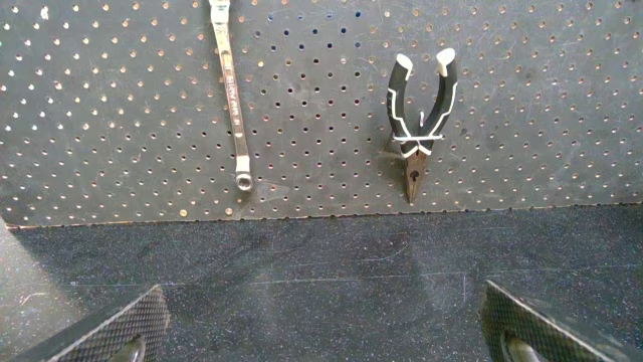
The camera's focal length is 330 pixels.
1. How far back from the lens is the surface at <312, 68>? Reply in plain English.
30.6 cm or so.
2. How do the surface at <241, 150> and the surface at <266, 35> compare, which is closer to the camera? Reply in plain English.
Pretty sure it's the surface at <266, 35>.
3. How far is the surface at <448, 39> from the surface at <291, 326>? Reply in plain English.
I'd say 28.4 cm.
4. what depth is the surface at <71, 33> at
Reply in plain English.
It's 29.0 cm away.
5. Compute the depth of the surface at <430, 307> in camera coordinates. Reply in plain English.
Close to 26.8 cm.
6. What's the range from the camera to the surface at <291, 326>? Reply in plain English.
25.7 cm or so.
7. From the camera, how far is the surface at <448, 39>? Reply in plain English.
Maybe 29.5 cm.
